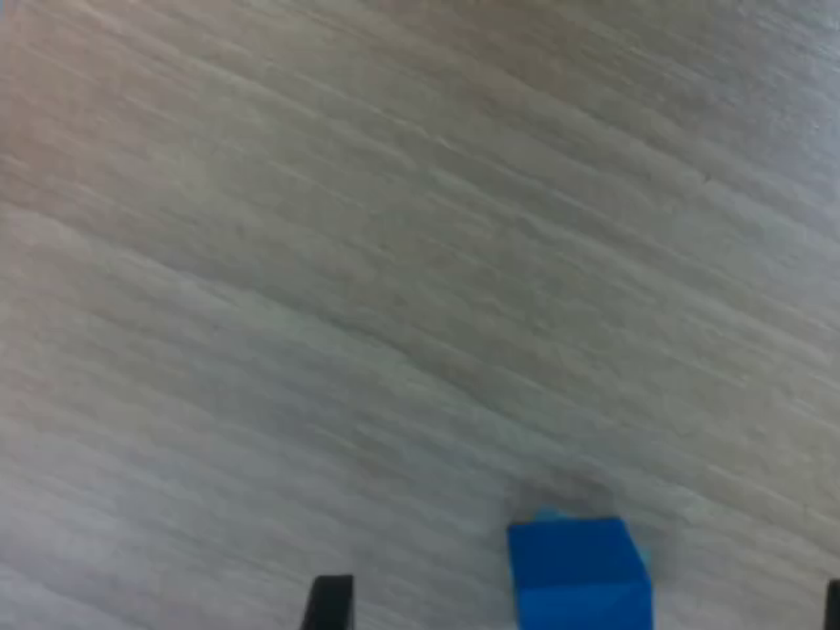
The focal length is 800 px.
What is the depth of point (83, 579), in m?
0.184
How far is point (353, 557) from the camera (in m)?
0.181
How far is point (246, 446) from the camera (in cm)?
17.5
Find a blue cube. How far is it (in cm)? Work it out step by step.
Pixel: (582, 578)
Edge pixels: (513, 574), (647, 574)
Size in the image = 647 - 513 = 134 px
Real size ≈ 2.5 cm
Distance = focal length · real size / size in the image = 800 · 2.5 / 134 = 14.9 cm
